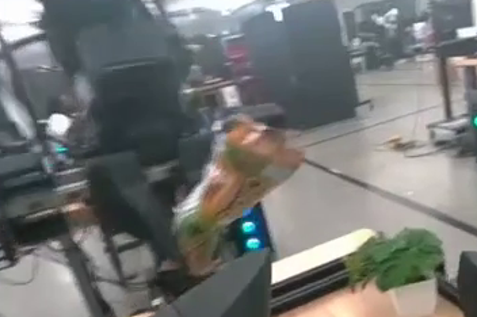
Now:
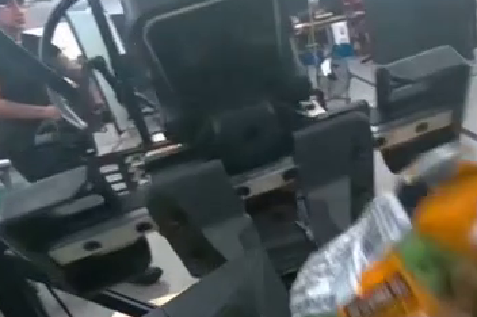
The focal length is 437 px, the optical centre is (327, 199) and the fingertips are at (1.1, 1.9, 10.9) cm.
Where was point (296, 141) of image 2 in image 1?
[179, 146]
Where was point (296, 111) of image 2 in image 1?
[182, 133]
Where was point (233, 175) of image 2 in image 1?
[142, 165]
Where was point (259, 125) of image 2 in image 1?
[159, 136]
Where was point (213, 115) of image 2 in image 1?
[129, 127]
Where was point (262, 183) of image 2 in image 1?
[157, 173]
